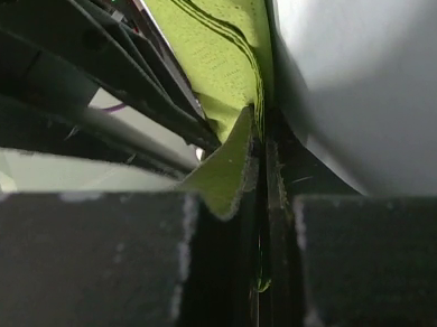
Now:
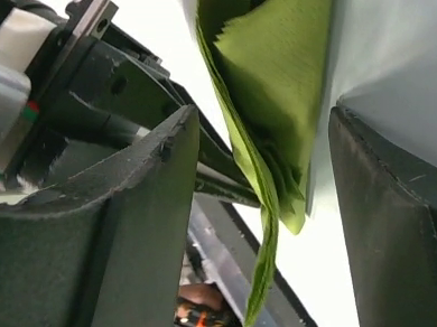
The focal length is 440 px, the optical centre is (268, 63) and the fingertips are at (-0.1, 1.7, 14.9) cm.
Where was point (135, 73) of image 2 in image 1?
out of view
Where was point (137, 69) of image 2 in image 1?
out of view
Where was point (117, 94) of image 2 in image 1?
[6, 3]
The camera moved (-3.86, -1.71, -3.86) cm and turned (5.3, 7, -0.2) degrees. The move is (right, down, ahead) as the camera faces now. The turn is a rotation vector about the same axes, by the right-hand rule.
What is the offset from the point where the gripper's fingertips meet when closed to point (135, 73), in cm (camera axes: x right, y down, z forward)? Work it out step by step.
In image 1: out of view, so can't triangulate
Depth by eye ~ 16.5 cm
Right of the camera = (x - centre x) * depth / focal length = (135 - 268) * 16.5 / 440 = -5.0 cm
Down from the camera = (y - centre y) * depth / focal length = (73 - 63) * 16.5 / 440 = 0.4 cm
From the fingertips = (right, down, depth) - fingertips = (-5.0, 0.4, 16.5) - (-0.1, 1.7, 14.9) = (-4.9, -1.3, 1.6) cm
Between the fingers? no
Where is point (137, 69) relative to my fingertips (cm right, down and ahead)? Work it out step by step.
In image 1: out of view, so can't triangulate
Depth by eye ~ 16.6 cm
Right of the camera = (x - centre x) * depth / focal length = (137 - 268) * 16.6 / 440 = -4.9 cm
Down from the camera = (y - centre y) * depth / focal length = (69 - 63) * 16.6 / 440 = 0.2 cm
From the fingertips = (right, down, depth) - fingertips = (-4.9, 0.2, 16.6) - (-0.1, 1.7, 14.9) = (-4.8, -1.5, 1.7) cm
Between the fingers? no
